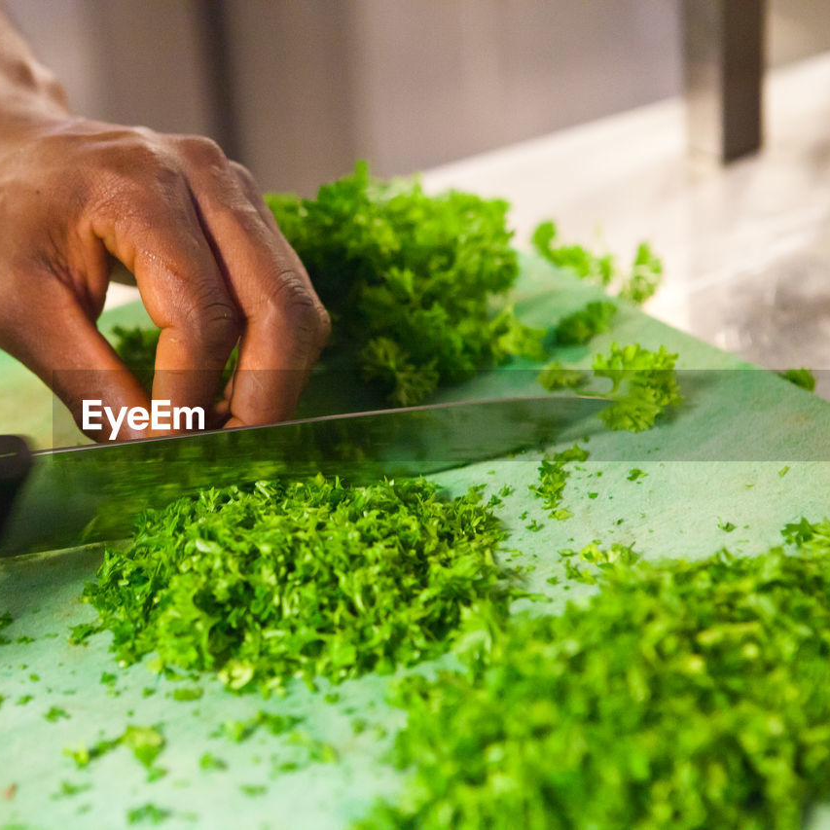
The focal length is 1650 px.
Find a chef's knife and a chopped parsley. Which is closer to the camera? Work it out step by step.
Chef's knife: at (240, 456), depth ≈ 56.9 cm
Chopped parsley: at (301, 581), depth ≈ 50.4 cm
Comparison: 50.4 < 56.9
Closer: chopped parsley
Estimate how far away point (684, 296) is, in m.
0.772
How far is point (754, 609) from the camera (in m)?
0.467
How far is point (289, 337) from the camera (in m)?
0.586
